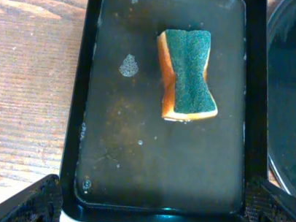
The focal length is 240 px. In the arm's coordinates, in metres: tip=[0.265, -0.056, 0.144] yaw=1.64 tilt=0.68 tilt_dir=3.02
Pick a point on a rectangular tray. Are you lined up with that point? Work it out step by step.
Rectangular tray: pixel (83, 118)
Going straight down, the gripper lands at: (130, 167)
Error right in the image: about -0.050 m
Error up in the image: about 0.049 m
Image right, in the arm's axes = (cos(yaw), sin(yaw)) = (cos(1.64), sin(1.64)) = (-0.069, 0.998)
Image up, in the arm's axes = (-sin(yaw), cos(yaw)) = (-0.998, -0.069)
Move = error right * image right + error up * image up = -0.050 * (-0.069, 0.998) + 0.049 * (-0.998, -0.069) = (-0.045, -0.053) m
New position = tip + move = (0.265, -0.056) + (-0.045, -0.053) = (0.220, -0.109) m
Distance to move = sqrt((-0.045)^2 + (-0.053)^2) = 0.070 m
Lined up (within 0.02 m)? 0.070 >= 0.02, so no
